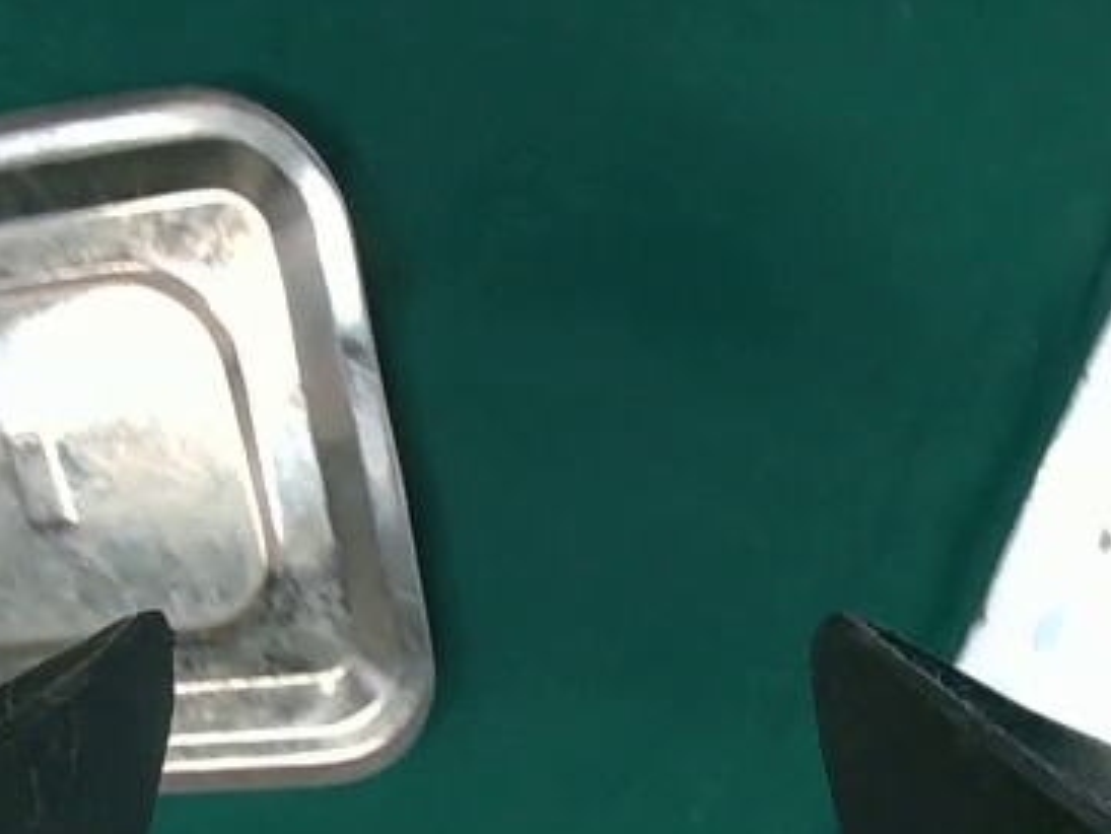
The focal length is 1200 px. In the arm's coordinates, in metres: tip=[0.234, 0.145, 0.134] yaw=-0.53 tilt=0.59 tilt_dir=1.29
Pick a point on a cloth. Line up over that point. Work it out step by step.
Cloth: pixel (744, 92)
Spot straight below the gripper: (589, 412)
Offset right in the picture ≈ 0.029 m
Offset up in the picture ≈ 0.067 m
Picture right, in the arm's axes = (cos(yaw), sin(yaw)) = (cos(-0.53), sin(-0.53)) = (0.863, -0.506)
Picture up, in the arm's axes = (-sin(yaw), cos(yaw)) = (0.506, 0.863)
Move = offset right × picture right + offset up × picture up = 0.029 × (0.863, -0.506) + 0.067 × (0.506, 0.863) = (0.059, 0.043) m
New position = tip + move = (0.234, 0.145) + (0.059, 0.043) = (0.293, 0.188) m
Length of the move = √(0.059² + 0.043²) = 0.073 m
Lined up to begin with (within 0.02 m)? 0.073 ≥ 0.02, so no
